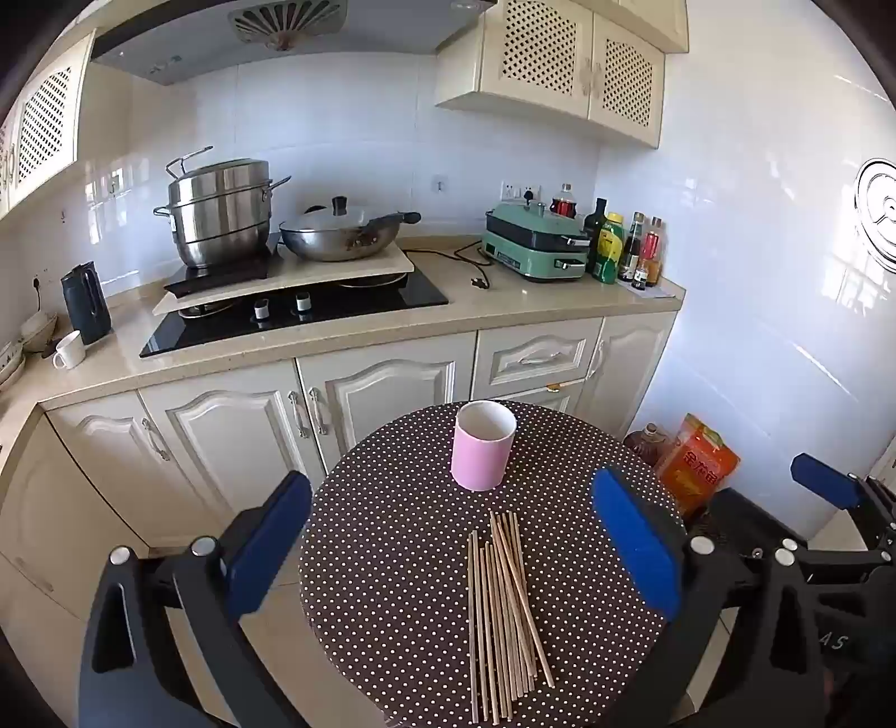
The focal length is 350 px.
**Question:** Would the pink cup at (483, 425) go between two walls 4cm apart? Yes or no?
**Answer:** No.

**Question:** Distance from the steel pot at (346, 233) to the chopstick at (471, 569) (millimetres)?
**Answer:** That's roughly 674mm.

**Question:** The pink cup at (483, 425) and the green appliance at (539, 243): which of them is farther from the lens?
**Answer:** The green appliance is further away.

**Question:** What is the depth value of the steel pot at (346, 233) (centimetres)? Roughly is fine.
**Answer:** That's 68cm.

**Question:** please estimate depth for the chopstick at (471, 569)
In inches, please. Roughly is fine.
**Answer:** Its depth is about 15in.

